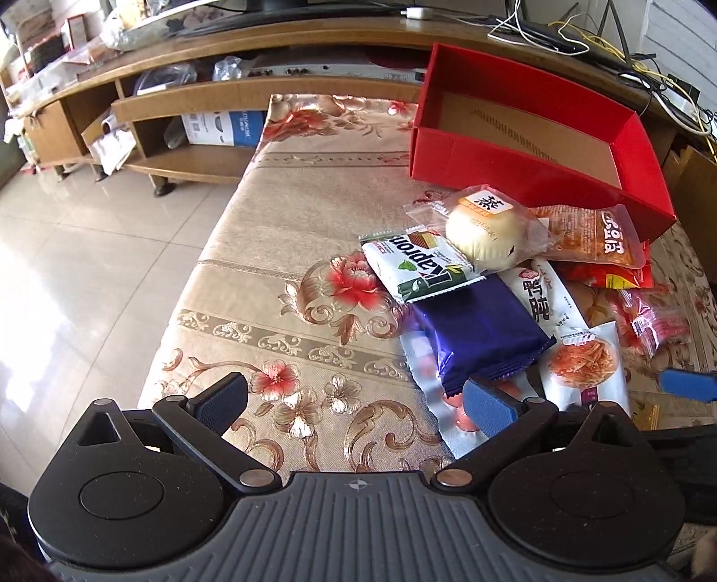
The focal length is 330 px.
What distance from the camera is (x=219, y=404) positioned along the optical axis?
0.113 m

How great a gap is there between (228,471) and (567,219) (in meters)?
0.290

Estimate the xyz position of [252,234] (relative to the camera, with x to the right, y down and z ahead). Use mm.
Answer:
(-90, -58, 275)

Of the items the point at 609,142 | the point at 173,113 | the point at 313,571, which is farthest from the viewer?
the point at 173,113

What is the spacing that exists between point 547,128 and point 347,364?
1.264ft

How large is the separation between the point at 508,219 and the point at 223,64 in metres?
0.519

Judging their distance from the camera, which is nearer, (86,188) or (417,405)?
(417,405)

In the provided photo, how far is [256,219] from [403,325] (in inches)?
6.41

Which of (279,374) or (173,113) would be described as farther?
(173,113)

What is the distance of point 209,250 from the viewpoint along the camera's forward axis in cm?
26.5

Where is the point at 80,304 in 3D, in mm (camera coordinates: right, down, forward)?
(-647, 7, 584)

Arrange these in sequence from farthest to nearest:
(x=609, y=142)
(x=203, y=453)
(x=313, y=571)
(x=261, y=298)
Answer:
(x=609, y=142) → (x=261, y=298) → (x=203, y=453) → (x=313, y=571)

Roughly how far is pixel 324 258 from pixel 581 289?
8.77 inches

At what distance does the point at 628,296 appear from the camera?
224 mm

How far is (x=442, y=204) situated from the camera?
9.60 inches

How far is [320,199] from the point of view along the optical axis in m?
0.302

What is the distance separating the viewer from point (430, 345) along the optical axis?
202 millimetres

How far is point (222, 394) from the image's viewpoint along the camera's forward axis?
0.117 m

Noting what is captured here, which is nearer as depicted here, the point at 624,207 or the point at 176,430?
the point at 176,430

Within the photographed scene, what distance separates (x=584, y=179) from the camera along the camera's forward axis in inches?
9.20

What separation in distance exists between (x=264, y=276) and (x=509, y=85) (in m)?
0.371

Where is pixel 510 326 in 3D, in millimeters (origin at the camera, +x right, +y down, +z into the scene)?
(95, 15, 193)

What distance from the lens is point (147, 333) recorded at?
53.5 cm
